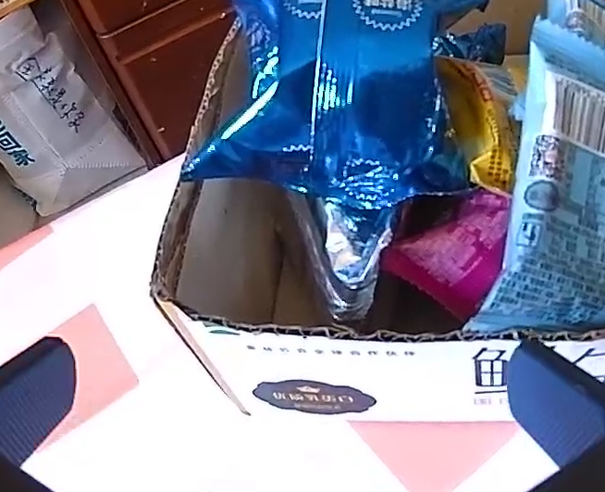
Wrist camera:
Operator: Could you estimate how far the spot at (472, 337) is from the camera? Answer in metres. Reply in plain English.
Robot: From the viewpoint of this photo, the spot at (472, 337) is 0.181 m away.
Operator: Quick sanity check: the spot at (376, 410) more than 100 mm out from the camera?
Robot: yes
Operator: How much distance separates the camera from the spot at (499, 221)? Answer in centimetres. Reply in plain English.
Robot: The spot at (499, 221) is at a depth of 20.8 cm.
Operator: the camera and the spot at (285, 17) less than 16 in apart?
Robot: yes
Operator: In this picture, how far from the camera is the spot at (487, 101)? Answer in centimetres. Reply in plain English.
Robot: From where the picture was taken, the spot at (487, 101) is about 20.2 cm away.
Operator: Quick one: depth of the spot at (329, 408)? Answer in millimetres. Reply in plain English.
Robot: From where the picture was taken, the spot at (329, 408) is about 235 mm away.
